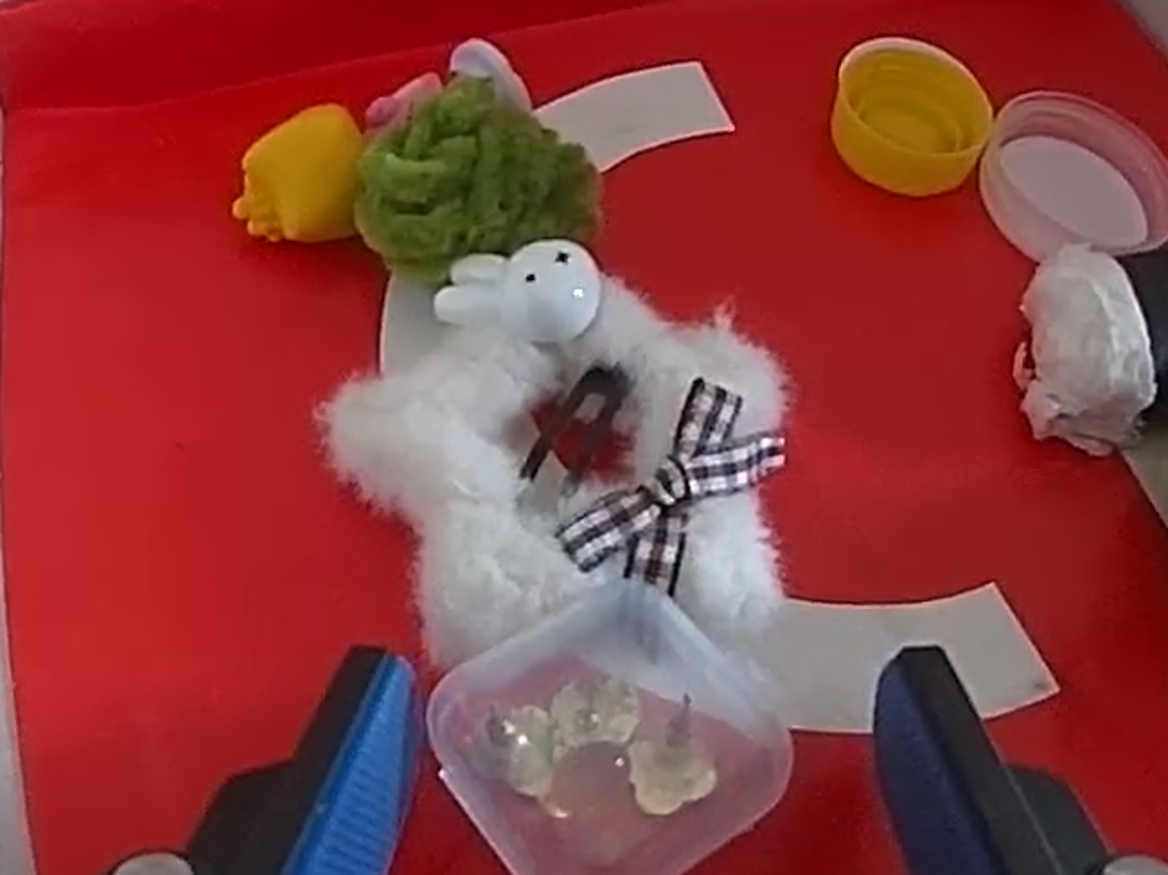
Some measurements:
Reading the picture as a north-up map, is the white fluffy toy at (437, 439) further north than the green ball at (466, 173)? No.
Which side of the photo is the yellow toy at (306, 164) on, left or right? Left.
